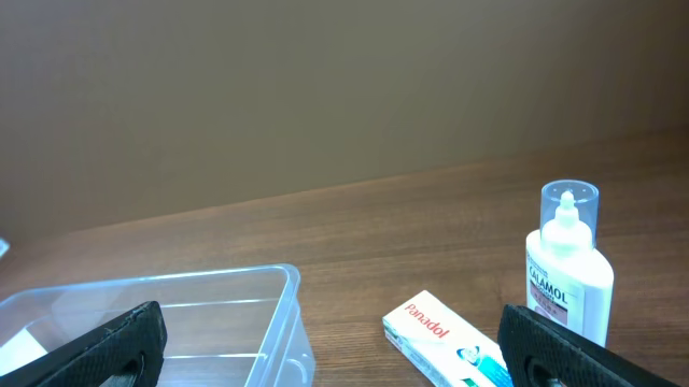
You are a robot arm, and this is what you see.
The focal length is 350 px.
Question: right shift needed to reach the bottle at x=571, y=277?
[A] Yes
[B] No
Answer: A

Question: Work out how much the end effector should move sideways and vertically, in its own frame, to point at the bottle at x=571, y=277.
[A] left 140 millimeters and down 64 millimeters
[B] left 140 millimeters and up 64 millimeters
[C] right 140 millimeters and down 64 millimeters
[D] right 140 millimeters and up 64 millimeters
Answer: C

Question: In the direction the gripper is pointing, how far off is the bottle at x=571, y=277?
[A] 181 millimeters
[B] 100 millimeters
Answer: B

